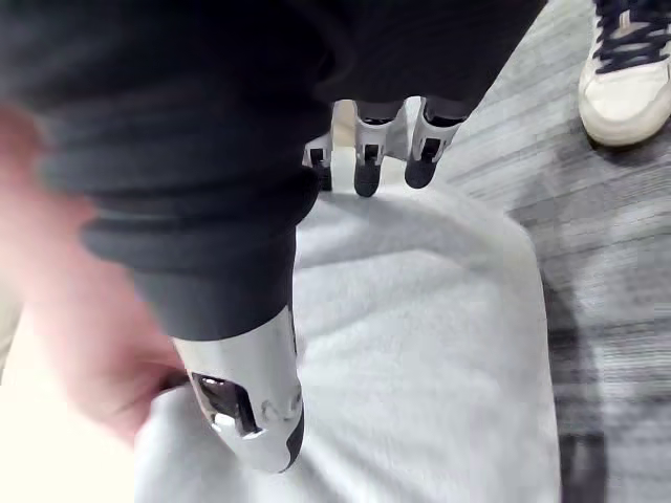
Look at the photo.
From where the picture was taken, the surface at (437, 138) is about 136 mm away.
From where the picture was taken, the surface at (39, 255) is about 101 mm away.
From where the picture was taken, the surface at (450, 56) is about 60 mm away.
From where the picture was taken, the surface at (575, 18) is about 452 mm away.
From where the picture was taken, the surface at (629, 416) is about 301 mm away.
From where the picture was taken, the surface at (71, 24) is about 35 mm away.
In camera coordinates, the surface at (324, 91) has a depth of 55 mm.
